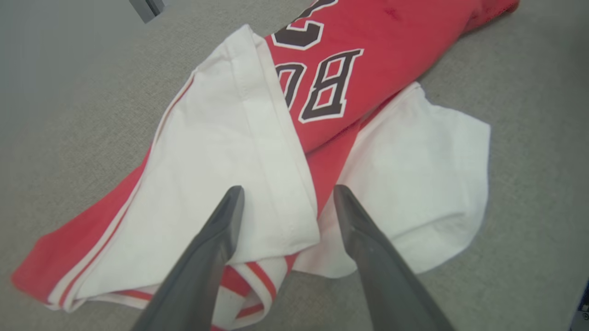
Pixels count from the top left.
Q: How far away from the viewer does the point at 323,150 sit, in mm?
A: Somewhere near 132 millimeters.
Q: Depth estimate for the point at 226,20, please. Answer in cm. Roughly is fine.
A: That's 24 centimeters.
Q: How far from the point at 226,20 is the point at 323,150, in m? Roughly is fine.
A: About 0.20 meters apart.
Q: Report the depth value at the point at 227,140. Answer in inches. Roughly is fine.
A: Depth: 5 inches.
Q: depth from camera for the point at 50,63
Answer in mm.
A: Its depth is about 407 millimeters.
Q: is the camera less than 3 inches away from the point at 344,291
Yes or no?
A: No
